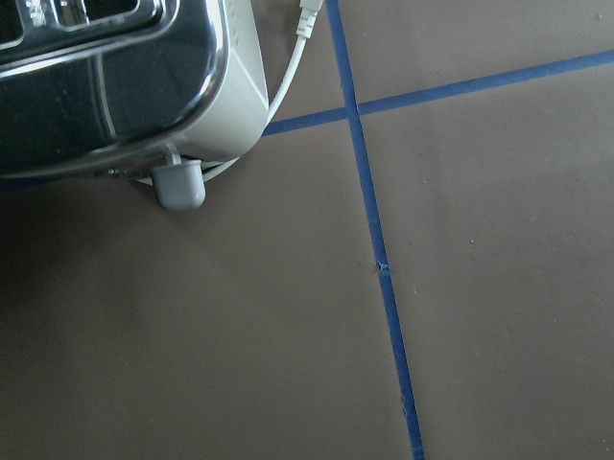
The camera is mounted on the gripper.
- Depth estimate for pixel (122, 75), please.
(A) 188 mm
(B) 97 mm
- A
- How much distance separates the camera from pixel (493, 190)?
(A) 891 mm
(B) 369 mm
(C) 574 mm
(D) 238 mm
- B
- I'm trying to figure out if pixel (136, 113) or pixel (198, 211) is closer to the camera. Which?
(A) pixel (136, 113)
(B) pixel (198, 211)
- A
